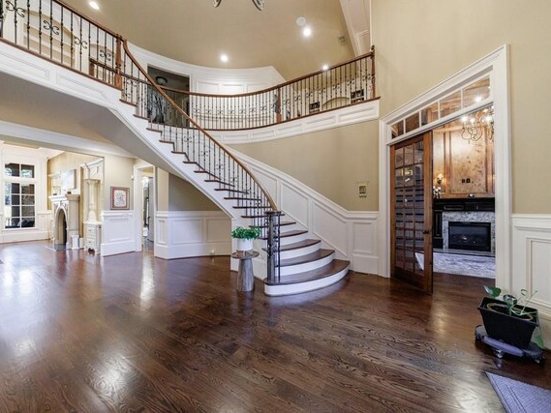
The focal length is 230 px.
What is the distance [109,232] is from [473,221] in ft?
31.6

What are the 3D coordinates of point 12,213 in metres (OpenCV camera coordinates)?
(-9.57, 0.25, 8.80)

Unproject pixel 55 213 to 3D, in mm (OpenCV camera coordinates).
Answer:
(-7006, 218, 7672)

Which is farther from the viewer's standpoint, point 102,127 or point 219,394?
point 102,127

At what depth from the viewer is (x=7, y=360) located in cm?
195

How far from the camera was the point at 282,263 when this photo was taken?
12.3 ft

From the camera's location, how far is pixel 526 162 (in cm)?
200

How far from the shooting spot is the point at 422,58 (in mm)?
3097

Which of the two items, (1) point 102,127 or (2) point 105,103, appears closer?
(2) point 105,103

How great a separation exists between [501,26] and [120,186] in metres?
7.86

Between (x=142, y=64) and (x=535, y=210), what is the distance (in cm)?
843

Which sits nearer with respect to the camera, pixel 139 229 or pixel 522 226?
pixel 522 226

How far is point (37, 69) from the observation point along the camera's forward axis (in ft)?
9.73

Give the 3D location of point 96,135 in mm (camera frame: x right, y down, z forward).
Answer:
(-3875, -1537, 5176)

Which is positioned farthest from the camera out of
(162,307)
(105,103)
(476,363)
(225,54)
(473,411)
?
(225,54)

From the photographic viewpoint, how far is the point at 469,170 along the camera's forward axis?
6.00 m

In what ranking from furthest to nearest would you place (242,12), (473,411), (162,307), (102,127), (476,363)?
1. (242,12)
2. (102,127)
3. (162,307)
4. (476,363)
5. (473,411)

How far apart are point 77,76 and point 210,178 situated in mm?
2409

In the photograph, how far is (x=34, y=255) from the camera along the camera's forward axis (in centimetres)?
625

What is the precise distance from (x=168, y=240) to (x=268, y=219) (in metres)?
3.44

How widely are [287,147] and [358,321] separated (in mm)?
3903

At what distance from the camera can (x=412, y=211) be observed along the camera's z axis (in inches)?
137

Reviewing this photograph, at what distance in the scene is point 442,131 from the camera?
6316 millimetres
